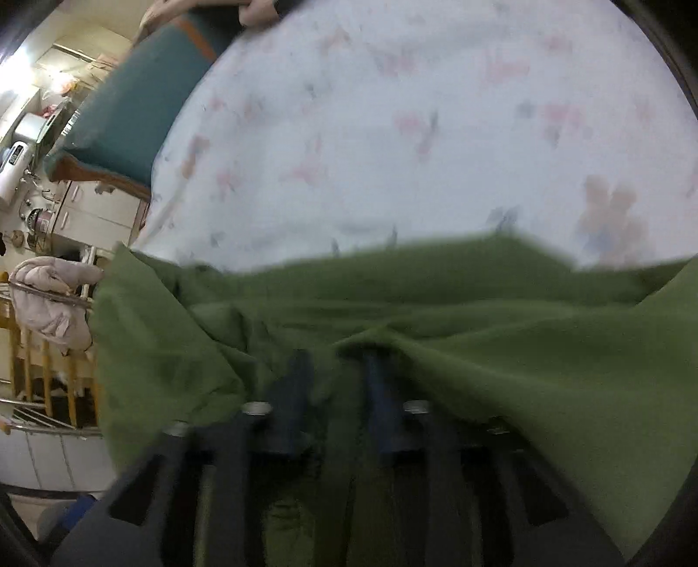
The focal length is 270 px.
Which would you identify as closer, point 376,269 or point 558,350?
point 558,350

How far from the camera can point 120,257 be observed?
15.8 centimetres

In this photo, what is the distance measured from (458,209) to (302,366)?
9.5cm

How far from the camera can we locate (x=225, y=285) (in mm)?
163

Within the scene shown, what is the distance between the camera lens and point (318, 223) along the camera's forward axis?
0.468ft

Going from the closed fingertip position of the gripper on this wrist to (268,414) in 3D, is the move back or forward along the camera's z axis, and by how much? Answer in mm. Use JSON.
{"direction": "back", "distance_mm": 50}

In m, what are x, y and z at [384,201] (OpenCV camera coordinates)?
(0.023, -0.044, 0.125)

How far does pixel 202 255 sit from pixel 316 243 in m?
0.11

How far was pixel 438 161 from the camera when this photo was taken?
114mm

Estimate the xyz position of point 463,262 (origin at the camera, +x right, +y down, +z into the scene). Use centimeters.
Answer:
(5.2, -1.2, 10.2)

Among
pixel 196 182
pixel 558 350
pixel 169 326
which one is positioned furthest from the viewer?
pixel 196 182

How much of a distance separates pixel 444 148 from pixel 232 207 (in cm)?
15.5

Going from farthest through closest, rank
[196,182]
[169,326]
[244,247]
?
[196,182] > [244,247] > [169,326]

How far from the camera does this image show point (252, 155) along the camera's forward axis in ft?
0.64

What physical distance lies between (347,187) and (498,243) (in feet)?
0.27

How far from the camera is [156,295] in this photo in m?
0.14

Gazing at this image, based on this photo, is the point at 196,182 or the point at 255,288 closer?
the point at 255,288

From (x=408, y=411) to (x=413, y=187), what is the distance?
98mm

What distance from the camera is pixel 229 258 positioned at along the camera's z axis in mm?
176

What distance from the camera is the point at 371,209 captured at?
0.13 metres

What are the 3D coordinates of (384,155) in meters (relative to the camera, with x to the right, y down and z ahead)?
(0.026, -0.073, 0.131)

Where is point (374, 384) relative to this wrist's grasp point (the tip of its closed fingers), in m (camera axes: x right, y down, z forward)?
(0.013, -0.002, -0.035)

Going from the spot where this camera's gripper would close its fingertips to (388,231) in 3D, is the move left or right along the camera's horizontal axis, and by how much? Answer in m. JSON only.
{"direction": "right", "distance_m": 0.023}

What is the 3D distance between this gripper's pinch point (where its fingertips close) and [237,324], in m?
0.06

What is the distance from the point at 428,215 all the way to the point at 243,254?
0.12 metres

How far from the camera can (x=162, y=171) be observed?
0.27 m

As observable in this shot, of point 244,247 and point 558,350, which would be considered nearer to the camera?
point 558,350
